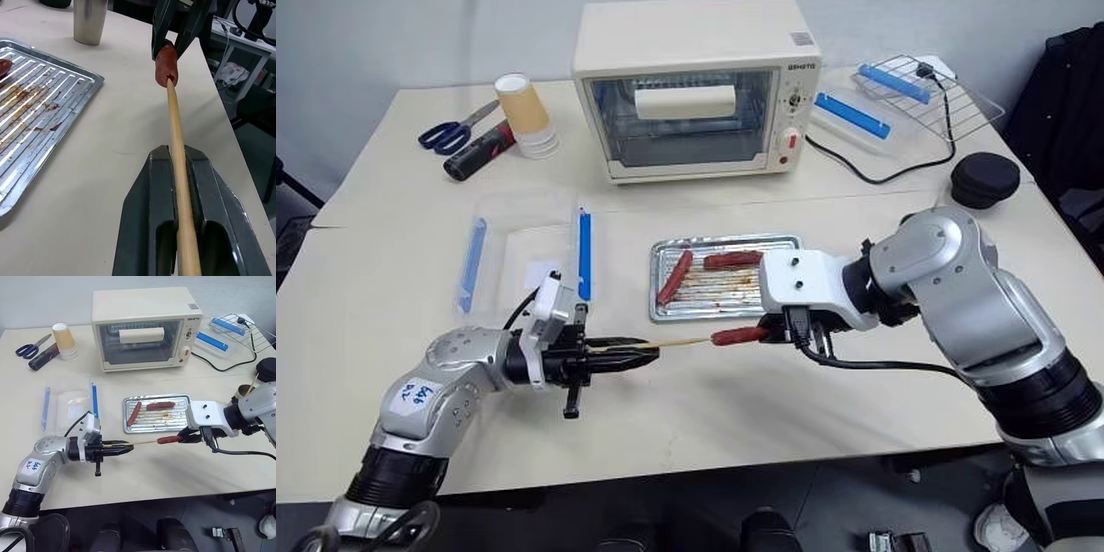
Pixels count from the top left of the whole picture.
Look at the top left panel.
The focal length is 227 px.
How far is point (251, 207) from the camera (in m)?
0.22
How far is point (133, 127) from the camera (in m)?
0.26
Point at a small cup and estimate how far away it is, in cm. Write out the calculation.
Pixel: (91, 21)
Endpoints: (74, 22), (104, 22)
Span in pixels = 104 − 74 = 30 px
Actual span ≈ 5.3 cm
Distance = focal length × actual span ÷ span in pixels = 227 × 5.3 ÷ 30 = 40.1 cm
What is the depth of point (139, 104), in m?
0.30
